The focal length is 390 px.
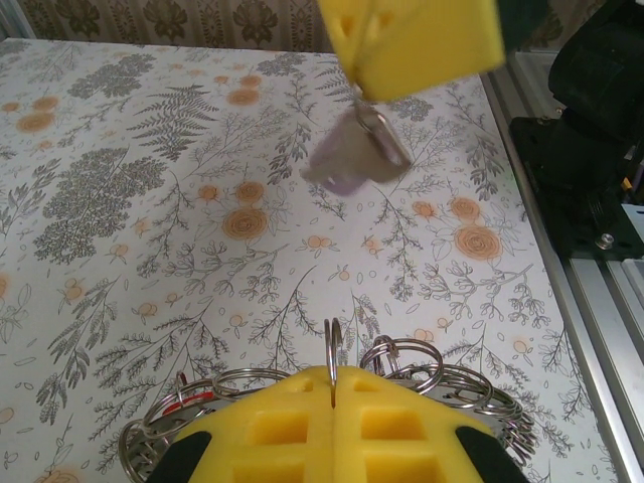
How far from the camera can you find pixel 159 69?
1.747 ft

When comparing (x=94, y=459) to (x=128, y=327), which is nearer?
(x=94, y=459)

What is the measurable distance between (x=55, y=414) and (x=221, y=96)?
15.08 inches

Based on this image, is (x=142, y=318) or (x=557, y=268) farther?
(x=557, y=268)

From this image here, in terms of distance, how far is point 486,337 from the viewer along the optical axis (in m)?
0.28

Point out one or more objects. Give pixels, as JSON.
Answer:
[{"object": "grey key", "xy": [354, 161]}, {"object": "keyring", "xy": [332, 347]}]

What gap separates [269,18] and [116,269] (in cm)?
46.5

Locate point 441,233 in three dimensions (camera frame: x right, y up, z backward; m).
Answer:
(0.101, 0.007, -0.341)

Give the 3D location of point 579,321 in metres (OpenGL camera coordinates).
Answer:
(0.187, -0.059, -0.287)

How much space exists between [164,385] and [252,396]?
209mm

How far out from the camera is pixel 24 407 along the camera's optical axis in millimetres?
243

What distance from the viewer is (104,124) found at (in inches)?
17.60

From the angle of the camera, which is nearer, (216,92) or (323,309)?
(323,309)

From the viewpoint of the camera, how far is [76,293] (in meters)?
0.30

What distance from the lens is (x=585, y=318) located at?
0.29 meters

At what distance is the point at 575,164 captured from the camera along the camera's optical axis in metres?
0.34

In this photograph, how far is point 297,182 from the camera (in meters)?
0.38

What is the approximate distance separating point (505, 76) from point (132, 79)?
1.645ft
